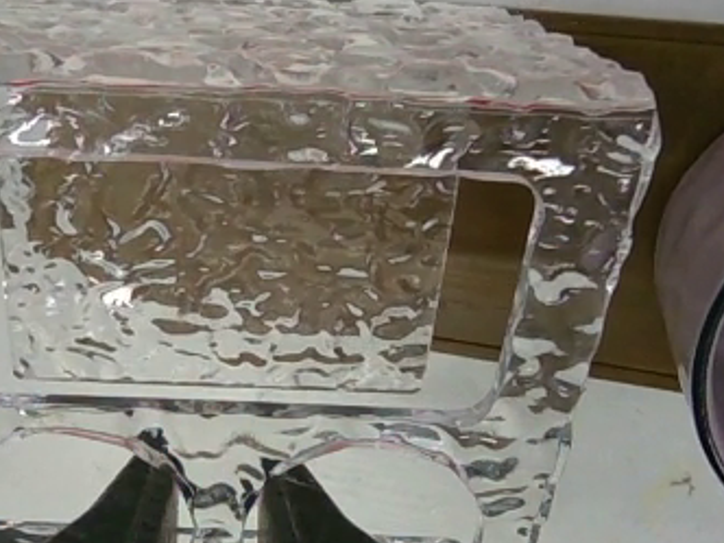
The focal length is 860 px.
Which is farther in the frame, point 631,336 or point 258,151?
point 631,336

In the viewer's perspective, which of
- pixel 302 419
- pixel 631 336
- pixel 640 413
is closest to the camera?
pixel 302 419

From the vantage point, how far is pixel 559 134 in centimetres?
10.8

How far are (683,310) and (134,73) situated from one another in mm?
126

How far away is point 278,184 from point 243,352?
0.026 metres

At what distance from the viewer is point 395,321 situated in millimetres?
127

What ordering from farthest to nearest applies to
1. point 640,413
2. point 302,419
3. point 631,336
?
point 640,413, point 631,336, point 302,419

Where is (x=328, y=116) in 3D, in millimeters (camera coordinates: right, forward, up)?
(-4, 104, 18)

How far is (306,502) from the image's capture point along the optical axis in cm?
10.8

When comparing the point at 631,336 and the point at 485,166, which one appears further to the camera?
the point at 631,336

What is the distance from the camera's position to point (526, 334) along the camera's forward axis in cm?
12.1

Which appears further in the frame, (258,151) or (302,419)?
(302,419)

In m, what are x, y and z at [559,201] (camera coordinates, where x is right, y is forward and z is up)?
(0.024, 0.112, 0.008)

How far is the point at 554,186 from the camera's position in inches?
4.38

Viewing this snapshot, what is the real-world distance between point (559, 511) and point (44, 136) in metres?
0.259

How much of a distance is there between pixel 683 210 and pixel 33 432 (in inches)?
6.48

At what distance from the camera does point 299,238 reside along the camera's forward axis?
0.394ft

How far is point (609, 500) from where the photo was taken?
30.8 centimetres

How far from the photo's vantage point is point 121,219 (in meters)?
0.117

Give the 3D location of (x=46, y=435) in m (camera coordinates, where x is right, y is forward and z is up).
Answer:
(-0.048, 0.125, -0.025)

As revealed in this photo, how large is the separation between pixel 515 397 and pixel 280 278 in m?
0.038

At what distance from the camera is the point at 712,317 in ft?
0.553
